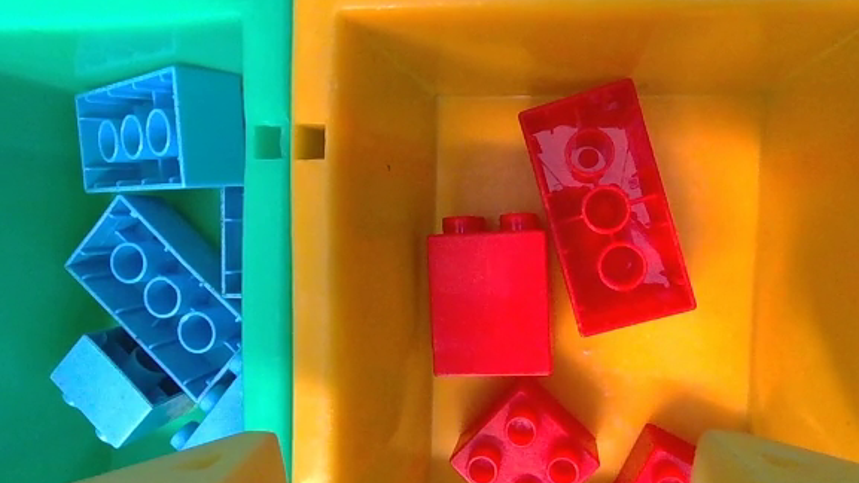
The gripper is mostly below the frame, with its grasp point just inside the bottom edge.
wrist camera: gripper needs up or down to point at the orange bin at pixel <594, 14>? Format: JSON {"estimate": "up"}
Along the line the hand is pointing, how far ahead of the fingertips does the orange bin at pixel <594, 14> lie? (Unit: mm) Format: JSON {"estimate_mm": 50}
